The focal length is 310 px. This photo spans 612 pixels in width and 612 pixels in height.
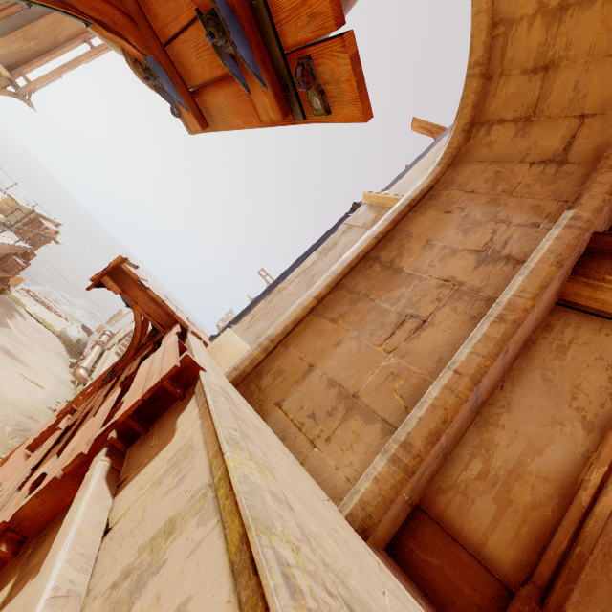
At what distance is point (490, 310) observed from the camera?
3508mm

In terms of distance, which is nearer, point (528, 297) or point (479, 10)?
point (528, 297)

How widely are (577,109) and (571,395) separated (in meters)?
4.24

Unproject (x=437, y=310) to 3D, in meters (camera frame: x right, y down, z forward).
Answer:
(1.68, 0.06, 3.91)

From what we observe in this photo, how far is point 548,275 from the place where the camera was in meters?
3.48

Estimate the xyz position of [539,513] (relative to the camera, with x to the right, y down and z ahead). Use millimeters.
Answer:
(2243, 1986, 2936)

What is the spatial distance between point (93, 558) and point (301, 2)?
2.65m

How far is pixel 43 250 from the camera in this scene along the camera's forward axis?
182 ft

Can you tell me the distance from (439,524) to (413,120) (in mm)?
9881

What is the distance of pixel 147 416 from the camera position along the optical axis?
107 inches

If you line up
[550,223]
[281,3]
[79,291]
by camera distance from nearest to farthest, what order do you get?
1. [281,3]
2. [550,223]
3. [79,291]

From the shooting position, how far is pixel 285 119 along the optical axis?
161 centimetres

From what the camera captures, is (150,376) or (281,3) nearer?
(281,3)

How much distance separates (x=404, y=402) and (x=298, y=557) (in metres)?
2.63

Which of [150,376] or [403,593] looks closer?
[403,593]

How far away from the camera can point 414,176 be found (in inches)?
269

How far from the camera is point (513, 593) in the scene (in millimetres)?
2654

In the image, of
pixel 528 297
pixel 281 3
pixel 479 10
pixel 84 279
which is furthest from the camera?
pixel 84 279

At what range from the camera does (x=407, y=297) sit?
13.9ft

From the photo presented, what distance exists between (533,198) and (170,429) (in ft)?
18.1

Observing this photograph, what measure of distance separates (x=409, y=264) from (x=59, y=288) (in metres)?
54.7

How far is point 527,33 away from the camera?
4781 millimetres

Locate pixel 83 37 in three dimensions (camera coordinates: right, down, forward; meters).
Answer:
(-8.77, -10.58, 12.07)
